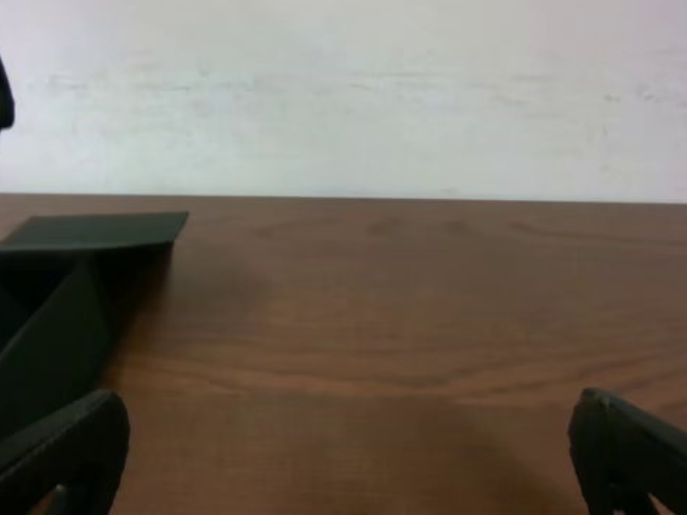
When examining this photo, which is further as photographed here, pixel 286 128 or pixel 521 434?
pixel 286 128

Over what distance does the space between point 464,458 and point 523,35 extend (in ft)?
1.515

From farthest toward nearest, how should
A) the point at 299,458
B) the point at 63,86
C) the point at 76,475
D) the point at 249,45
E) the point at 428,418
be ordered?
the point at 63,86 → the point at 249,45 → the point at 428,418 → the point at 299,458 → the point at 76,475

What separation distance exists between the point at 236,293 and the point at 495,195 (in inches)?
14.40

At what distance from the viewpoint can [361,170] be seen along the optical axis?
23.80 inches

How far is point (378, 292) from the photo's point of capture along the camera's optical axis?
0.428 metres

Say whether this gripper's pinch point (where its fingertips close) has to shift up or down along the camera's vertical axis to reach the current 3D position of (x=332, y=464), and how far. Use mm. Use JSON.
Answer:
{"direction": "down", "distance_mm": 88}

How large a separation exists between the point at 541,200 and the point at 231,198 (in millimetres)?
409

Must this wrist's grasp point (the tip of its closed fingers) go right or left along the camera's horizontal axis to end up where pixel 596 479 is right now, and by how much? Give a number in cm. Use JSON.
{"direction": "right", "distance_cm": 4.6}

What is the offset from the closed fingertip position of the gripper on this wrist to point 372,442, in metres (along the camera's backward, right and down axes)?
(-0.194, 0.019, 0.081)

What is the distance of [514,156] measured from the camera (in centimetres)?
58.3

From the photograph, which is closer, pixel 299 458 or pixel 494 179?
pixel 299 458

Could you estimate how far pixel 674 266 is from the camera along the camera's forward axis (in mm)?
458

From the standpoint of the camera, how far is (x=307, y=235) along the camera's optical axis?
0.528 meters

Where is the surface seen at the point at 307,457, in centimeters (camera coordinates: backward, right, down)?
(-28.1, -2.2, 12.1)

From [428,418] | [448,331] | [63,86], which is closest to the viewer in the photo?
[428,418]

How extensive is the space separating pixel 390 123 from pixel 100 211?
38.6 cm

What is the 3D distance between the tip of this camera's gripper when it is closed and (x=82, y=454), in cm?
4.8

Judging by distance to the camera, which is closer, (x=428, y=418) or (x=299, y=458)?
(x=299, y=458)

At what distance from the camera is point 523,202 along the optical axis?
0.599 meters

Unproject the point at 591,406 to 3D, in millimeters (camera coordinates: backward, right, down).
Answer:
(-87, 46, 28)

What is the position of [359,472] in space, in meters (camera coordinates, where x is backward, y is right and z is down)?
(-0.271, 0.010, 0.126)

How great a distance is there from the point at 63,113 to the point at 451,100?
498 mm

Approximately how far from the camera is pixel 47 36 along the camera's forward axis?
558 mm

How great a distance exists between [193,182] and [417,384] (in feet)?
1.437

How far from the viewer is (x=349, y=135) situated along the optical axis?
58.3 centimetres

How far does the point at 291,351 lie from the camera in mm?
362
